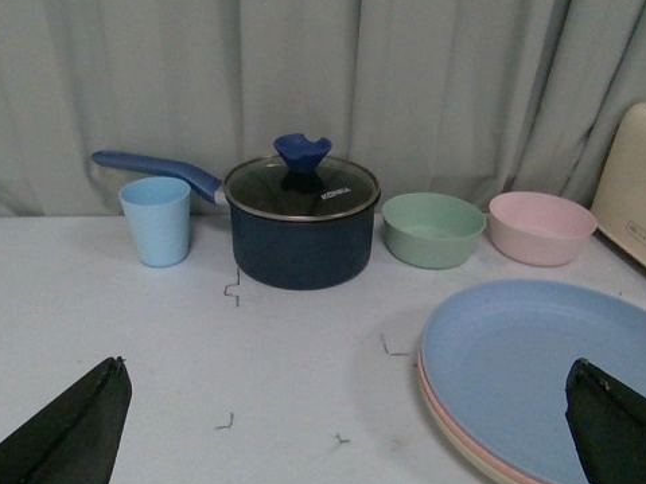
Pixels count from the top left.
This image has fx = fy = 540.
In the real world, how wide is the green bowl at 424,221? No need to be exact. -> 11 cm
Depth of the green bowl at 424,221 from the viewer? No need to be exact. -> 67 cm
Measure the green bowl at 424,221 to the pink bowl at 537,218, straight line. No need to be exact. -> 14 cm
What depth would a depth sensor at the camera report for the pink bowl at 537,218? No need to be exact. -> 67 cm
